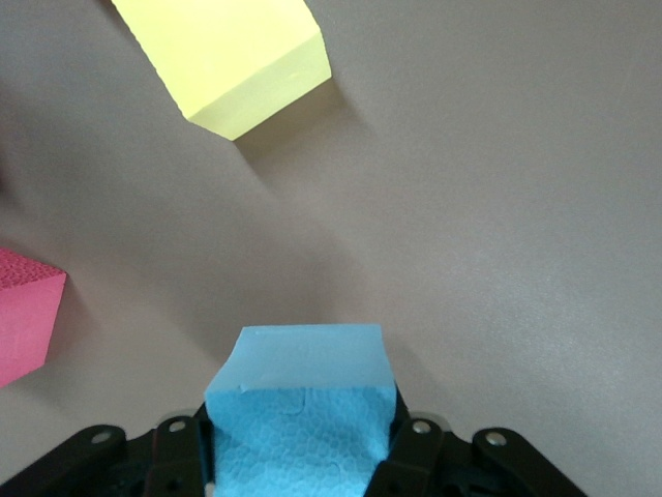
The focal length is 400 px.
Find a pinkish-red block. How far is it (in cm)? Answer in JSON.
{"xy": [31, 285], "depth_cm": 20.5}
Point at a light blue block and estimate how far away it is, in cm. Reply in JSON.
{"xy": [300, 401], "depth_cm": 11.6}
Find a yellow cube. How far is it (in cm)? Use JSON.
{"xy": [233, 61], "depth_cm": 14.9}
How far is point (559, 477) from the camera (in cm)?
9.3
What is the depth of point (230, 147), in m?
0.213
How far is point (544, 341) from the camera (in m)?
0.215
